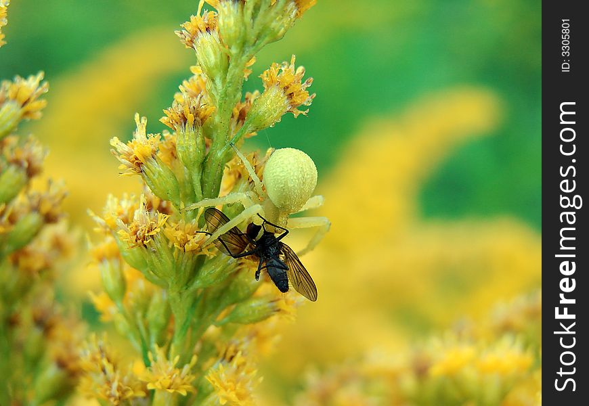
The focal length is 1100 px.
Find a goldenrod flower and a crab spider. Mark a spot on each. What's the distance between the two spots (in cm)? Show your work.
Goldenrod flower: at (280, 95), depth ≈ 9.4 cm
Crab spider: at (277, 195), depth ≈ 9.4 cm
Difference in the image plane ≈ 0.9 cm
Depth difference = 9.4 - 9.4 = 0.0 cm
Total distance = √(difference in the image plane² + depth difference²) = √(0.9² + 0.0²) = 0.9 cm
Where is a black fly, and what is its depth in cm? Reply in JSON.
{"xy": [264, 252], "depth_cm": 10.0}
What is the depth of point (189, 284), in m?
0.093
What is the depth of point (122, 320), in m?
0.099
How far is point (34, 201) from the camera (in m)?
0.107
